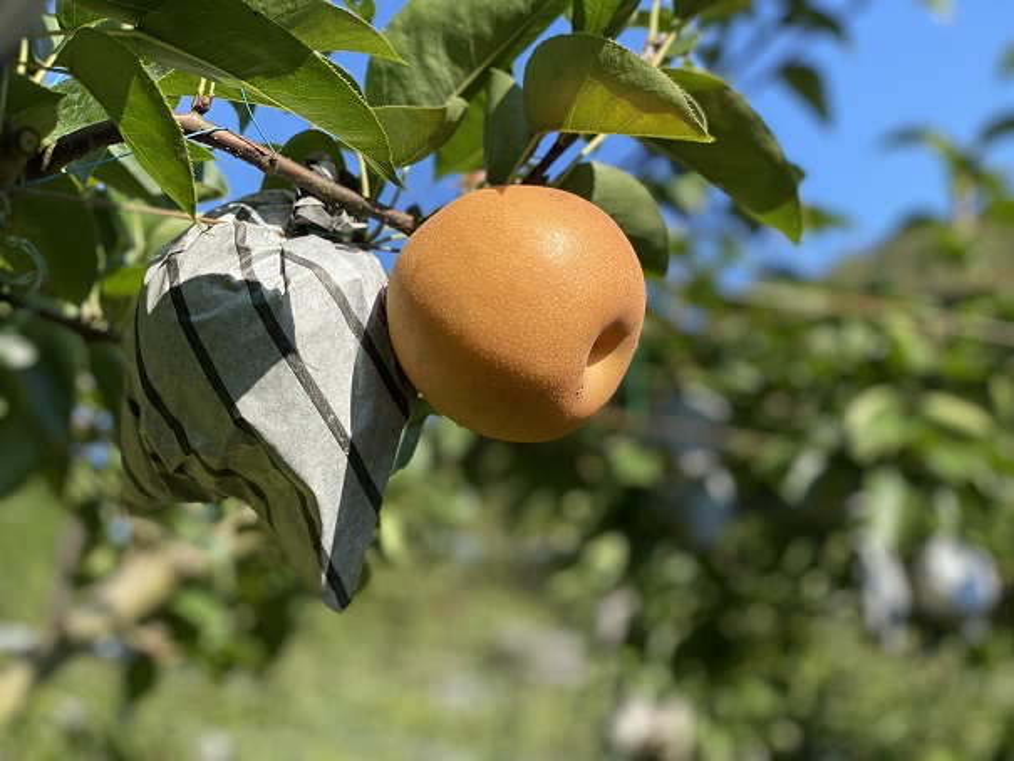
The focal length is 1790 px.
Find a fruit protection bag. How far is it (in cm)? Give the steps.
Location: (269, 383)
Opposite edges: (228, 205), (332, 607)
Span in the image = √((332 - 228)² + (607 - 205)²) = 415 px
Physical span ≈ 15.6 cm
Depth = focal length × physical span / span in the image = 1790 × 15.6 / 415 = 67.3 cm
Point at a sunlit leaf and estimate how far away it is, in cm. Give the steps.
Location: (134, 111)
Opposite edges: (82, 29), (195, 210)
Span in the image = √((195 - 82)² + (210 - 29)²) = 213 px
Physical span ≈ 7.5 cm
Depth = focal length × physical span / span in the image = 1790 × 7.5 / 213 = 63.0 cm
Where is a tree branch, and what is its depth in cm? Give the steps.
Location: (232, 148)
Opposite edges: (61, 138), (416, 222)
Span in the image = √((416 - 61)² + (222 - 138)²) = 365 px
Physical span ≈ 13.9 cm
Depth = focal length × physical span / span in the image = 1790 × 13.9 / 365 = 68.2 cm
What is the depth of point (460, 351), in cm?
66.2
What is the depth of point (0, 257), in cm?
81.6
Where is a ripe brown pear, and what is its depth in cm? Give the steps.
Location: (515, 312)
Opposite edges: (414, 383), (622, 235)
Span in the image = √((622 - 414)² + (383 - 235)²) = 255 px
Physical span ≈ 9.5 cm
Depth = focal length × physical span / span in the image = 1790 × 9.5 / 255 = 66.7 cm
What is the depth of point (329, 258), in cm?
68.8
